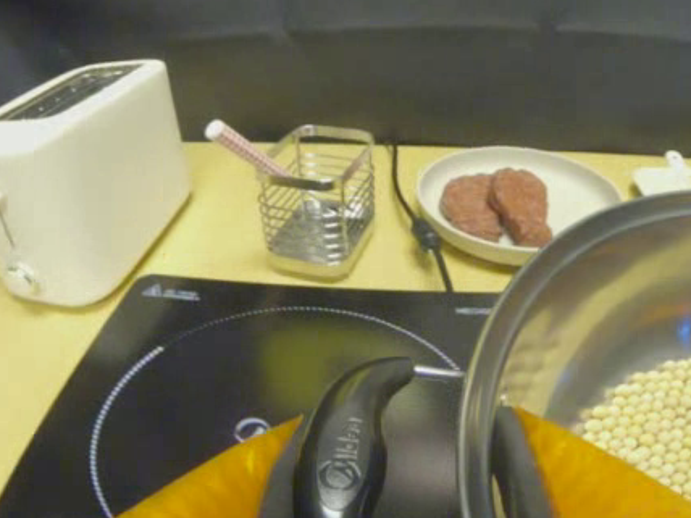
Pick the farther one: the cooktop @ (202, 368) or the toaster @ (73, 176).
the toaster
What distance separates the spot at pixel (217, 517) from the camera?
approx. 9.5 cm
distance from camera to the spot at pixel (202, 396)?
approx. 28.3 cm
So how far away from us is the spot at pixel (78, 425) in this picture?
approx. 26.1 cm
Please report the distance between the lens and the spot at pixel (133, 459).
approx. 24.3 cm
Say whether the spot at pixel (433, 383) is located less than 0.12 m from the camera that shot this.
nope
